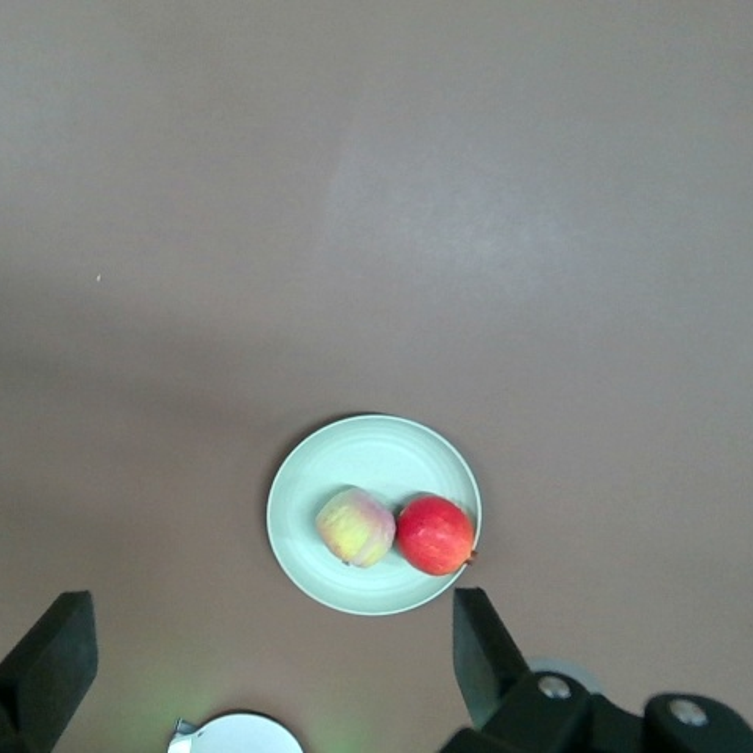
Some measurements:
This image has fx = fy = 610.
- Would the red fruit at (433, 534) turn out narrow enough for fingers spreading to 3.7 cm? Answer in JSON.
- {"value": false}
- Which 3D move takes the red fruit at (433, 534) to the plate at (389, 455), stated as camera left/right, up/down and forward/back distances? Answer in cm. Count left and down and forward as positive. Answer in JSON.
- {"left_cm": 3.6, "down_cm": -7.0, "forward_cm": 5.3}
